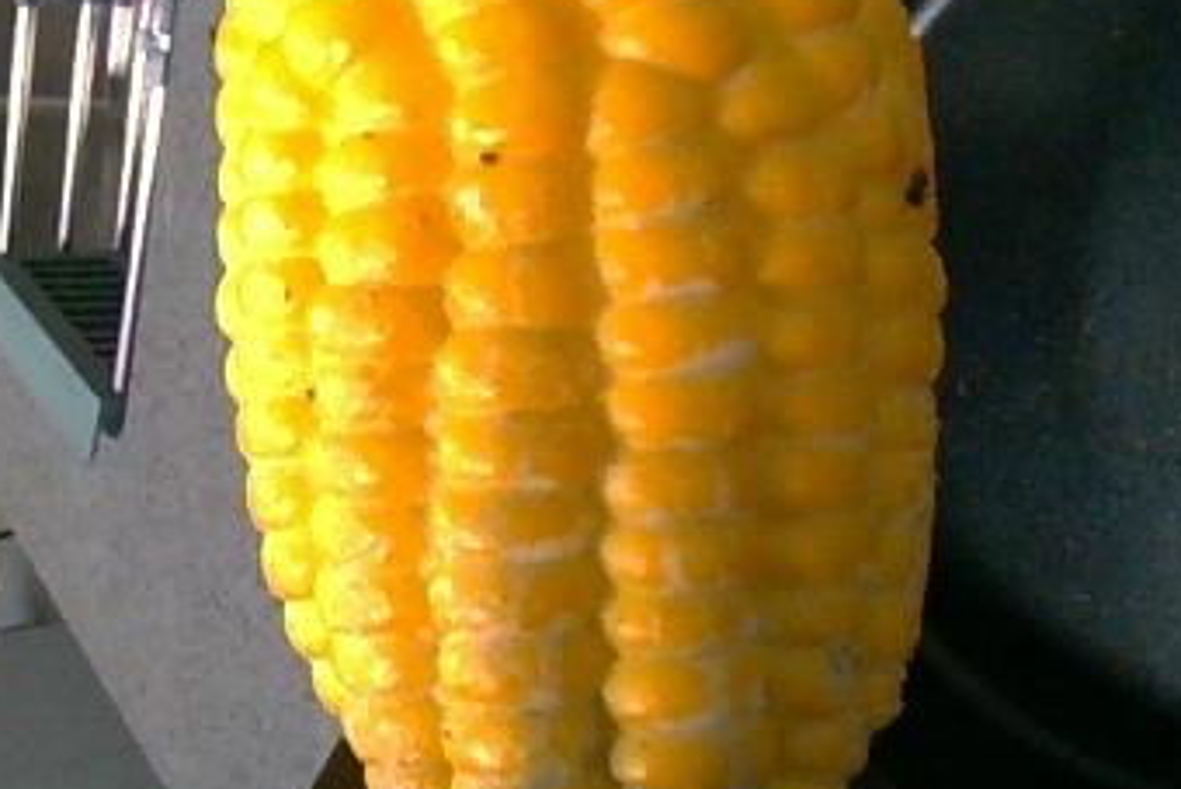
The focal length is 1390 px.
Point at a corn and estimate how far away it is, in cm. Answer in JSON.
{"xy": [581, 297], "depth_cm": 6.9}
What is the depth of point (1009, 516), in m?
0.235
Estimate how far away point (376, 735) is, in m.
0.074
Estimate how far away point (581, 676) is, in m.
0.070
